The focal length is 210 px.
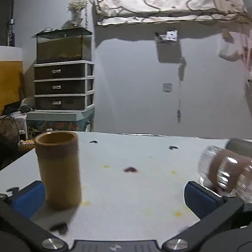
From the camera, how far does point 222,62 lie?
1159 millimetres

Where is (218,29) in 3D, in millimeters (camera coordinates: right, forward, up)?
(578, 1110, 594)

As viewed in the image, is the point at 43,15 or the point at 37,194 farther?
the point at 43,15

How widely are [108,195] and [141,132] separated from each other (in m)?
0.983

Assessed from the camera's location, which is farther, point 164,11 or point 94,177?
point 164,11

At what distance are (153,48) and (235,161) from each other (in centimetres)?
100.9

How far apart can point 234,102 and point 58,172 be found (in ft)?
4.001

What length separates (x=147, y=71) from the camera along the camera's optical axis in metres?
1.254

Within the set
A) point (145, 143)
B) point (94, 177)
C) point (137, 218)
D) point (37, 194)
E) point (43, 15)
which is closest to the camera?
point (37, 194)

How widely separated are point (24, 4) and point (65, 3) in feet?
1.156

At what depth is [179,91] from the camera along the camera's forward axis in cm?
125.6

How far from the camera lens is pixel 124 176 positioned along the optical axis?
44.8 centimetres

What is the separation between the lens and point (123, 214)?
32.0cm

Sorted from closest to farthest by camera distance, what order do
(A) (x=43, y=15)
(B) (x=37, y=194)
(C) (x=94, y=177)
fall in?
(B) (x=37, y=194) < (C) (x=94, y=177) < (A) (x=43, y=15)

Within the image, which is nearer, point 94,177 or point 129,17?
point 94,177

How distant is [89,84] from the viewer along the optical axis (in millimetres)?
1204

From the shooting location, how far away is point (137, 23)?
1152mm

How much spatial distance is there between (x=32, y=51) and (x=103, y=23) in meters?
0.541

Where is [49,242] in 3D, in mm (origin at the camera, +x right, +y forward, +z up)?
(-25, 59, -39)

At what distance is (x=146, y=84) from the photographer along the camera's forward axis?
1.277m

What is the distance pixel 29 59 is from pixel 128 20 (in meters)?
0.734

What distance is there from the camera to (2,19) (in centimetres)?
115.1

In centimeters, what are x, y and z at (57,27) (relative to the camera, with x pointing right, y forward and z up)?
(-44.8, 124.6, 66.4)
